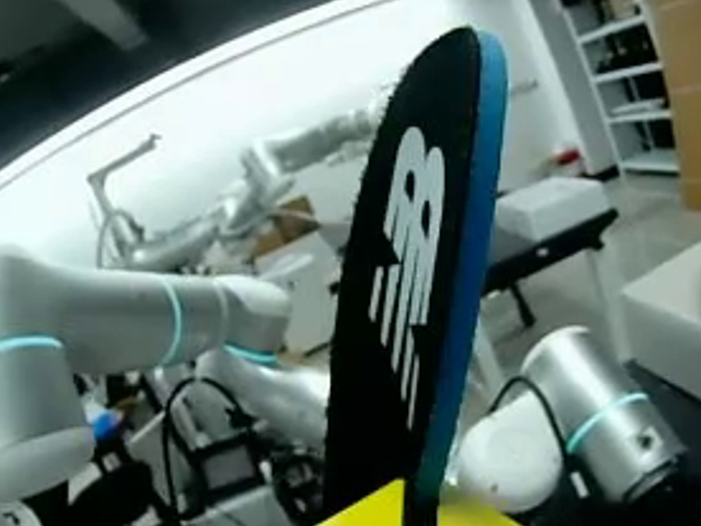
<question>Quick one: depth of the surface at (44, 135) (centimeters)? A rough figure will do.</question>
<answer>436 cm</answer>
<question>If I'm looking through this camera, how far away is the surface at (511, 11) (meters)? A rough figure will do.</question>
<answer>4.54 m</answer>
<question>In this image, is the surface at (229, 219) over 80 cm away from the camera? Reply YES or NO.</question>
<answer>YES</answer>
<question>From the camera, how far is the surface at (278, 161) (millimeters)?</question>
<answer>1477 mm</answer>
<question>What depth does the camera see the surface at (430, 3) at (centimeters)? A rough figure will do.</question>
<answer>448 cm</answer>
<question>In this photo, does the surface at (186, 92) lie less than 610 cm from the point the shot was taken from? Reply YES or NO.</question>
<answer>YES</answer>
